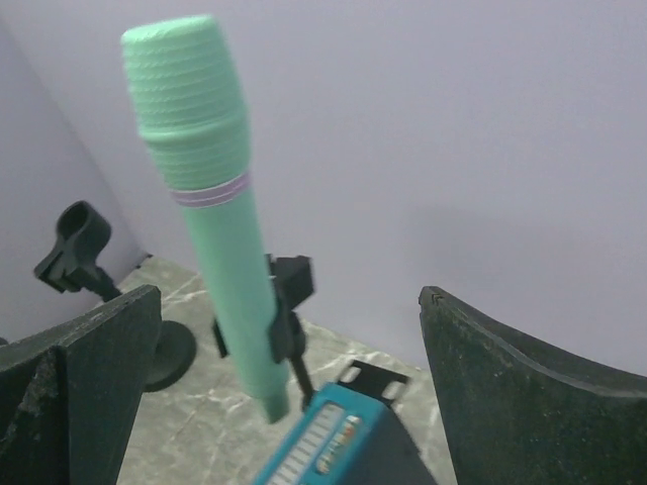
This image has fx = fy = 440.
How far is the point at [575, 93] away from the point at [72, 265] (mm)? Roughly 455 mm in a straight line.
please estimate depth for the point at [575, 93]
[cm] 25.9 cm from the camera.
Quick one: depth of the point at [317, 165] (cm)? 41.9 cm.
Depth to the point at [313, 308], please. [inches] Around 23.6 in.
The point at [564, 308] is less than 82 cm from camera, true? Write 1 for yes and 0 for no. 1
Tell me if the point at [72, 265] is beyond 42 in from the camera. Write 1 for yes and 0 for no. 0
